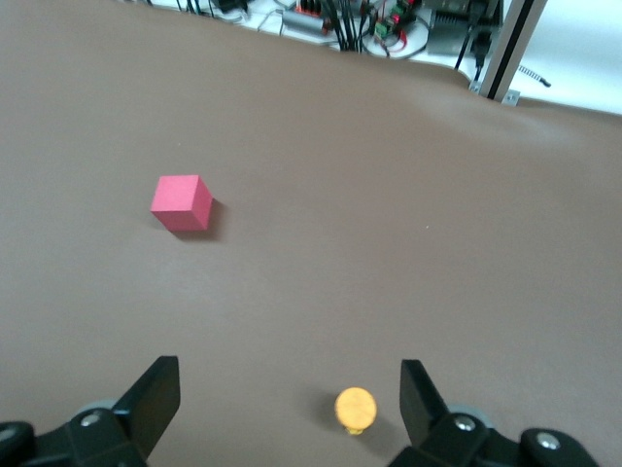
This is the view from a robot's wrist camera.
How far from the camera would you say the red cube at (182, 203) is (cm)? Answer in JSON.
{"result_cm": 51.1}
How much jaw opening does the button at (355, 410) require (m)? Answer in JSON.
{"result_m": 0.040}
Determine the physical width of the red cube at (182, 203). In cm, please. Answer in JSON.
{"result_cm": 8.4}
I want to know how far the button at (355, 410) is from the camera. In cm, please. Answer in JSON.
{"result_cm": 35.9}
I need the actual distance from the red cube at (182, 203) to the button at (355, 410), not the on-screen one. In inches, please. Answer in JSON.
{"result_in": 13.4}
